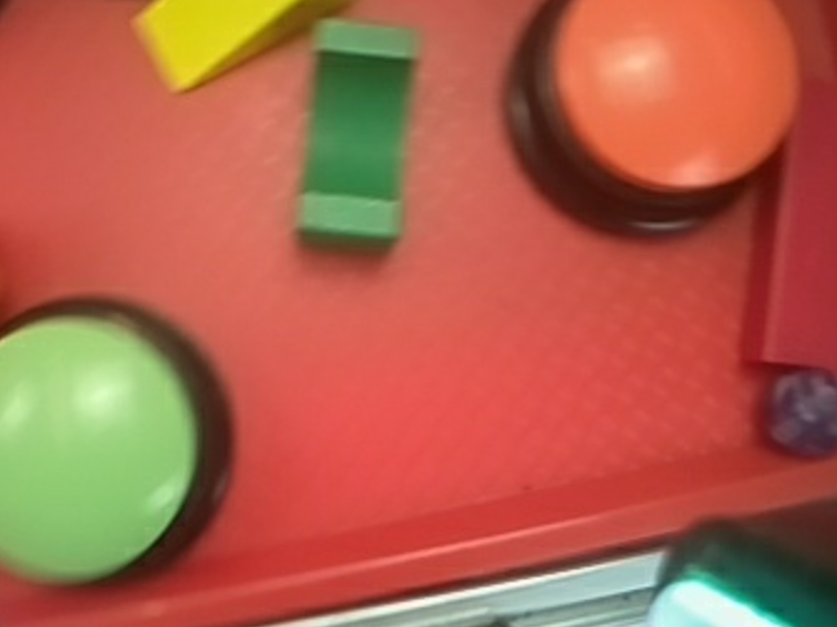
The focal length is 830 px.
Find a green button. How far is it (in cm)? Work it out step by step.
Pixel: (71, 448)
Endpoints: (69, 318), (69, 580)
Size in the image = 580 - 318 = 262 px
True size: about 7.2 cm
Distance = focal length * true size / size in the image = 830 * 7.2 / 262 = 22.8 cm
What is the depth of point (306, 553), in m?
0.250
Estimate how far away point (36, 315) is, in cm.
23.3
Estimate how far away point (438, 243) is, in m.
0.259
